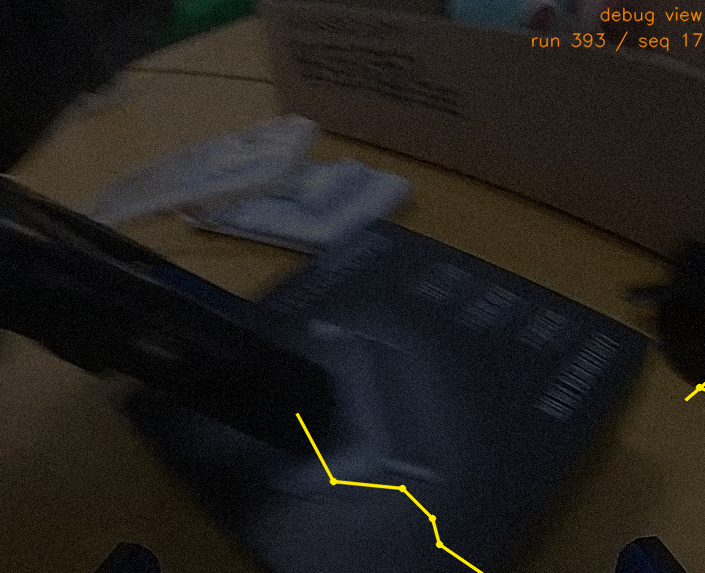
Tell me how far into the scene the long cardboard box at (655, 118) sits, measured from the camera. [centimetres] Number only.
17.4

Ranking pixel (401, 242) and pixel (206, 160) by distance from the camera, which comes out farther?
pixel (206, 160)

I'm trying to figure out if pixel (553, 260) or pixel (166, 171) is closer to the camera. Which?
pixel (553, 260)

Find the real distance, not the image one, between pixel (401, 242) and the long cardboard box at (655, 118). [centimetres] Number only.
10.8

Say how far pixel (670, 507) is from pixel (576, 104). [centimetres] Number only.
15.3

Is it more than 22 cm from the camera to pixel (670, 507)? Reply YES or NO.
NO

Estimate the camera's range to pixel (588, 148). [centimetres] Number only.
20.7

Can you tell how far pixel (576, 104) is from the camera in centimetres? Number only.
20.0

